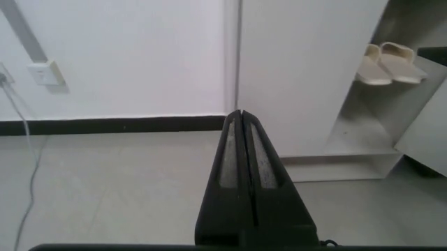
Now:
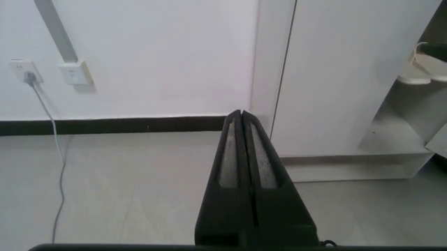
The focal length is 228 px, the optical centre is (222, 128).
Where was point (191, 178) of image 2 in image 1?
[163, 179]
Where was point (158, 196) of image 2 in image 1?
[129, 197]
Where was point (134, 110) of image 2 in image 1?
[108, 111]
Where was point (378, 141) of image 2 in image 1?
[349, 141]
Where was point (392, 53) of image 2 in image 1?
[347, 53]
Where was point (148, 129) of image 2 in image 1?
[123, 130]
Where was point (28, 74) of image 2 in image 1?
out of view
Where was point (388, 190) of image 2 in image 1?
[361, 191]
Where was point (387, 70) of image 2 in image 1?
[345, 70]
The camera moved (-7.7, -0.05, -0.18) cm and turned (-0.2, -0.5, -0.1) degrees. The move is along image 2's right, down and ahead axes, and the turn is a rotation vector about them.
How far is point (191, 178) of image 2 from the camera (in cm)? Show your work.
In image 1: (163, 179)
Lens distortion: small
Corrected for the turn = (163, 179) rotated by (0.2, 0.5, 0.1) degrees = (165, 178)
Shift in x = 165 − 191 = -26 px
Pixels from centre = 165 − 222 = -57 px
Depth = (focal length × move right − pixels from centre × move ahead) ÷ shift = (228 × (-7.7) − (-57) × (-0.18)) ÷ (-26) = (-1755.6 − 10.26) ÷ (-26) = -1765.86 ÷ (-26) = 67.9 cm
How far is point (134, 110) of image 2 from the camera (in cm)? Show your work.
In image 1: (108, 111)
Lens distortion: small
Corrected for the turn = (108, 111) rotated by (0.2, 0.5, 0.1) degrees = (110, 110)
Shift in x = 110 − 134 = -24 px
Pixels from centre = 110 − 222 = -112 px
Depth = (focal length × move right − pixels from centre × move ahead) ÷ shift = (228 × (-7.7) − (-112) × (-0.18)) ÷ (-24) = (-1755.6 − 20.16) ÷ (-24) = -1775.76 ÷ (-24) = 74.0 cm
